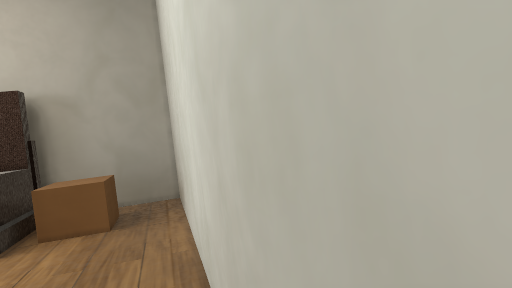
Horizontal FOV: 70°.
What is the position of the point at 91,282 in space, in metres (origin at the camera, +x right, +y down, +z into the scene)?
(-0.713, 0.600, 1.574)

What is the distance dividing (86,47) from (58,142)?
36.38 inches

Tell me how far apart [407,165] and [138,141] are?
357.0 cm

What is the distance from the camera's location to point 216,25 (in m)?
0.609

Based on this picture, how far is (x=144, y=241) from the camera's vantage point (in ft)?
7.032

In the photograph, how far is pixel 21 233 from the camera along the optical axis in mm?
2590

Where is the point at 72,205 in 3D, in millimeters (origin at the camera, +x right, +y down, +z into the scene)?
(-1237, 415, 2448)

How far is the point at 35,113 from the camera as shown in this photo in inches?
130.15

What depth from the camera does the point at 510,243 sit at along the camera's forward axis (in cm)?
12.6

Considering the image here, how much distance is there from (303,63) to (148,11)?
12.019ft

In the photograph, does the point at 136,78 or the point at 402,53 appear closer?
the point at 402,53

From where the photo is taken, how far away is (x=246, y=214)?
21.98 inches

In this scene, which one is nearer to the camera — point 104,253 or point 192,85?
point 192,85

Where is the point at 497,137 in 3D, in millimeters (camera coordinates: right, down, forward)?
(84, -2, 126)

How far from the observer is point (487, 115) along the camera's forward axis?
0.129m

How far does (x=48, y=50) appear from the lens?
10.931 feet

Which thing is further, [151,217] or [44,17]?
[44,17]

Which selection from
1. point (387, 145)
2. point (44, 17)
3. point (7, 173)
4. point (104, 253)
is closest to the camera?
point (387, 145)

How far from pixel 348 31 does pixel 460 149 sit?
0.328 feet

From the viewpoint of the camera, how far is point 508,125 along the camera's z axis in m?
0.121

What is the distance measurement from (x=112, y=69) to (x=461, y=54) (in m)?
3.698

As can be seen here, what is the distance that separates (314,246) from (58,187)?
254.1 cm

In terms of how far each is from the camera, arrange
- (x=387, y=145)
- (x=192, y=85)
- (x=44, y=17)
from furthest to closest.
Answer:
(x=44, y=17), (x=192, y=85), (x=387, y=145)
